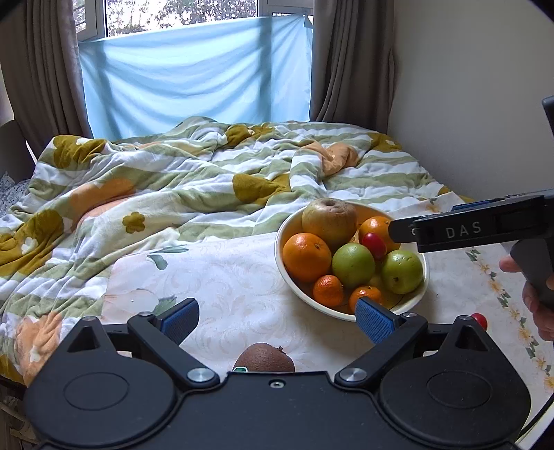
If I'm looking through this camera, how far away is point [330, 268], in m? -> About 0.283 metres
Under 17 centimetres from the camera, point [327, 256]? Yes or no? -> No
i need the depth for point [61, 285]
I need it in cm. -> About 48.9 centimetres
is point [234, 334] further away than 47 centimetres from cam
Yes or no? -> No
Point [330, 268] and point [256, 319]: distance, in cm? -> About 9.9 centimetres
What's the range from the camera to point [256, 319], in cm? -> About 27.0 centimetres
